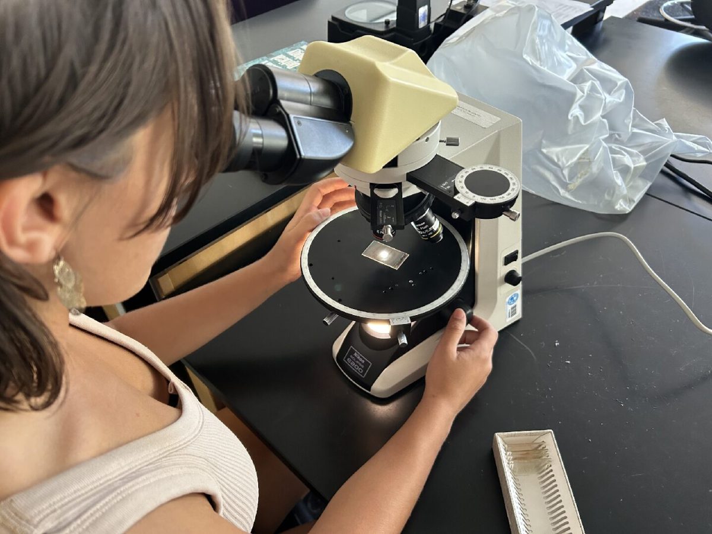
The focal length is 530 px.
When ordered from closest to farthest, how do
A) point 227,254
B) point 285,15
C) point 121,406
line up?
point 121,406 → point 227,254 → point 285,15

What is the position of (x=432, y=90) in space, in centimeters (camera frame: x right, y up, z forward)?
(8, 18, 55)

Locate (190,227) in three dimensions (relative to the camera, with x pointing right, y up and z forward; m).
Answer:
(-0.29, 0.07, 0.94)

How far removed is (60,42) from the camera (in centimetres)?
32

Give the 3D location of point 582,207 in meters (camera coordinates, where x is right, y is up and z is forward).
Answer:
(0.45, 0.12, 1.06)

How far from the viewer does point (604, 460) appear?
70cm

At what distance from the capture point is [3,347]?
41 cm

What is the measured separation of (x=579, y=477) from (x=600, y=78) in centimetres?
83

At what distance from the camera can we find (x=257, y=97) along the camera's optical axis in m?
0.50

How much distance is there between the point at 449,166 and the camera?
2.07ft

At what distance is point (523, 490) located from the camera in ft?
2.23

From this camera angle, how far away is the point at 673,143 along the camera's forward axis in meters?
1.07

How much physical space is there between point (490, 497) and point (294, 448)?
10.4 inches

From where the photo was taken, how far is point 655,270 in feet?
3.02

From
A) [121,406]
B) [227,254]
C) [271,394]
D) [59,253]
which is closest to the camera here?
[59,253]

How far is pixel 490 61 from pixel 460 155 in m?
0.46

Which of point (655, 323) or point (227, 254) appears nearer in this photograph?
point (655, 323)

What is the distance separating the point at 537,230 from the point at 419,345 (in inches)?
15.3

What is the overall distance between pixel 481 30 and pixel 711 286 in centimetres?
63

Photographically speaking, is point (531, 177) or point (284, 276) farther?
point (531, 177)

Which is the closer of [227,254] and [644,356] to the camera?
[644,356]

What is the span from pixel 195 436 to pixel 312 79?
1.37 feet

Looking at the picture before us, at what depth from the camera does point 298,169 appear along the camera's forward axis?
1.61ft
